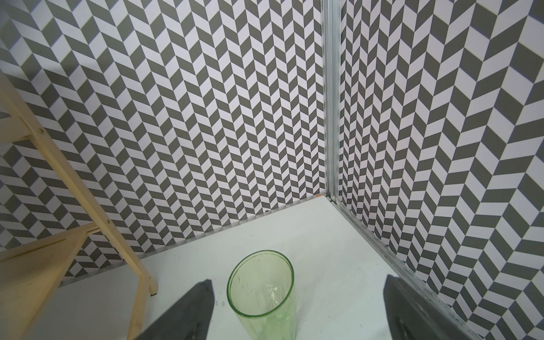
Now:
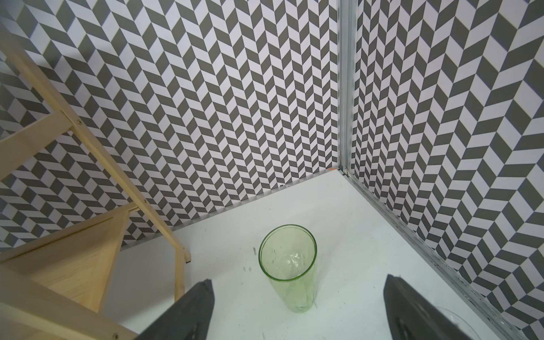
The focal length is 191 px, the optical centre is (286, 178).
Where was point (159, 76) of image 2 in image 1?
[144, 95]
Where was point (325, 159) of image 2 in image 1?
[312, 185]
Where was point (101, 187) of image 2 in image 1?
[65, 206]
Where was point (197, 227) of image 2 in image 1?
[171, 255]
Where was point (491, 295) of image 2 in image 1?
[489, 335]
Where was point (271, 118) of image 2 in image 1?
[257, 141]
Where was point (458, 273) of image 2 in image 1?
[452, 310]
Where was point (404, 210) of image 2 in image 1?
[392, 238]
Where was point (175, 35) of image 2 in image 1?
[163, 58]
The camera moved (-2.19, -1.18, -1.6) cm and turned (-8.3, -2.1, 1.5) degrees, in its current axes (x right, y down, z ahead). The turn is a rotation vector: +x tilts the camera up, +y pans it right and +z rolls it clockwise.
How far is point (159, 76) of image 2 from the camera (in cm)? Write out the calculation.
Same point in image 1: (144, 95)
Lens distortion: small, but non-square pixels can throw off triangulation
Estimated depth: about 37.6 cm
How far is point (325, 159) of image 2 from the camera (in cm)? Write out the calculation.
Same point in image 1: (312, 185)
Lens distortion: small
With the camera's turn undone = (312, 185) rotated by (8.3, 2.1, -1.5) degrees = (319, 156)
Disparity in x = 319 - 325 = -6 px, too small to triangulate
Estimated depth: about 62.7 cm
